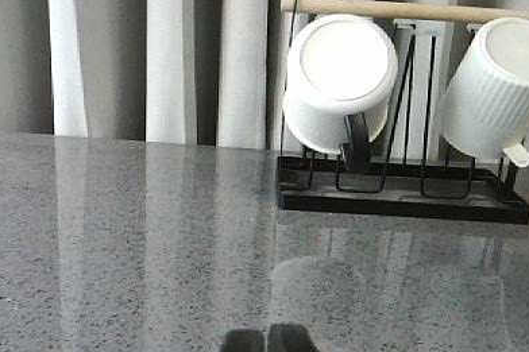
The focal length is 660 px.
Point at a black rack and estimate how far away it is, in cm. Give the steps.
Pixel: (312, 181)
Edges: (403, 215), (415, 23)
Size in the image = sqrt((415 - 403)^2 + (215 - 23)^2) = 192 px
Real size ≈ 17.8 cm
Depth = focal length * real size / size in the image = 660 * 17.8 / 192 = 61.2 cm
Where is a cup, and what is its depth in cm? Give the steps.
Pixel: (342, 60)
Edges: (322, 151), (353, 15)
Size in the image = sqrt((353 - 322)^2 + (151 - 15)^2) = 139 px
Real size ≈ 11.3 cm
Depth = focal length * real size / size in the image = 660 * 11.3 / 139 = 53.7 cm
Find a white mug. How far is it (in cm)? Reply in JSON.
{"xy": [513, 65], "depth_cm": 52.5}
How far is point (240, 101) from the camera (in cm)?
75.3
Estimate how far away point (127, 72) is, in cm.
77.1
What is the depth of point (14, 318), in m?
0.380
